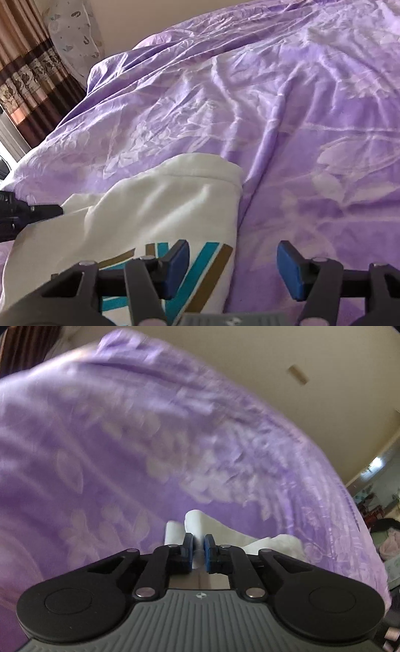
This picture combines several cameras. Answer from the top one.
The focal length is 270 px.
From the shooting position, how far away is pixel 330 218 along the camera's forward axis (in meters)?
0.183

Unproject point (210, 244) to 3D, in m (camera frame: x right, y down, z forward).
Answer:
(0.007, 0.056, 0.184)

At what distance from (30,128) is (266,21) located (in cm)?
134.9

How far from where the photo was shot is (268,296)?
16.1 centimetres

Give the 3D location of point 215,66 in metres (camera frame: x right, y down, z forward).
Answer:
(0.025, -0.169, 0.461)

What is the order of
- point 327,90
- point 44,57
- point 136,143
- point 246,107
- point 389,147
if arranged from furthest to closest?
point 44,57 > point 136,143 > point 246,107 > point 327,90 > point 389,147

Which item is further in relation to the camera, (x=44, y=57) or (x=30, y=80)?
(x=44, y=57)

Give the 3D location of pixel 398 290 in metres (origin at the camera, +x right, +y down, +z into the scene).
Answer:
(0.061, 0.040, 0.062)

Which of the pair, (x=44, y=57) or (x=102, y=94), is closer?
(x=102, y=94)

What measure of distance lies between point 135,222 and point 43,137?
148.9cm

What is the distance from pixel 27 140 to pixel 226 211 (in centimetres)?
153.2

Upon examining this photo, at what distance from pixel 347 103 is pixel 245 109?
0.123 meters

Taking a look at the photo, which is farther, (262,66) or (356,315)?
(262,66)

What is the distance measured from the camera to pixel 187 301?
0.491ft

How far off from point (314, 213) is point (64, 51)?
1883 millimetres

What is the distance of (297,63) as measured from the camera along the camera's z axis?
0.367 meters

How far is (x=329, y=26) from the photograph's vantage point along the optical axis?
0.452 meters

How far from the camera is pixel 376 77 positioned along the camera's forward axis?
26.1 centimetres

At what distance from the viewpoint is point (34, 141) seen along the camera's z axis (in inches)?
53.83

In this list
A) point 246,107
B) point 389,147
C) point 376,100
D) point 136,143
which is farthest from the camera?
point 136,143

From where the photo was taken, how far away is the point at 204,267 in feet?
0.561

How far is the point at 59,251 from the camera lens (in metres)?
0.213

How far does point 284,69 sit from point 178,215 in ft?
0.925
